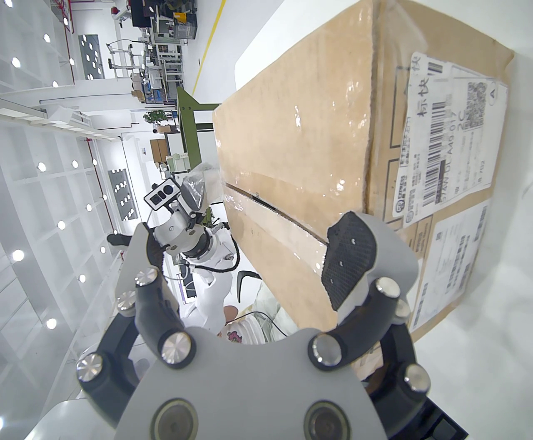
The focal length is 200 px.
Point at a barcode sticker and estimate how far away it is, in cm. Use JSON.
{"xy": [456, 109], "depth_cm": 9.5}
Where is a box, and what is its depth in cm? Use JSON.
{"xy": [319, 138], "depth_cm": 10.7}
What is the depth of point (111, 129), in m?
6.069
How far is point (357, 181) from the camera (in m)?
0.094
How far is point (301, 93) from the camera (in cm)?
11.0
